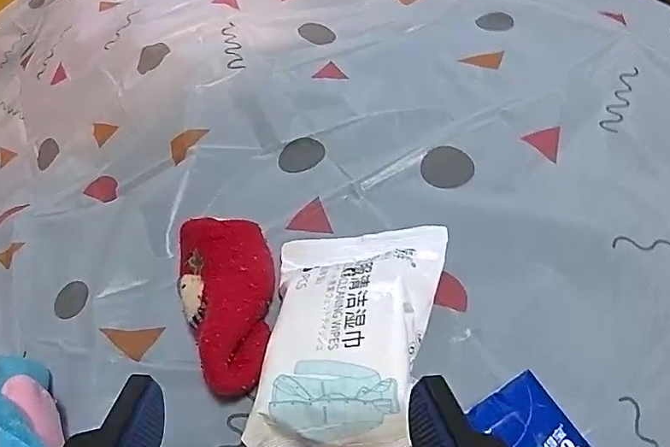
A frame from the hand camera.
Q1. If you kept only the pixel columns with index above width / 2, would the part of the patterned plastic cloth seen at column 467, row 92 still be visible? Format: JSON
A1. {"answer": "yes"}

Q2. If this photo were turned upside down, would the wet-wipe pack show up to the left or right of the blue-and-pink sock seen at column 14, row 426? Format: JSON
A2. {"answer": "left"}

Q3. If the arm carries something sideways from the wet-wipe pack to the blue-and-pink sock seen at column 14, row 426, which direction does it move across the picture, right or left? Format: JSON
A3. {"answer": "left"}

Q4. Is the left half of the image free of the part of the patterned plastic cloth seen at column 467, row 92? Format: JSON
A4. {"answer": "yes"}

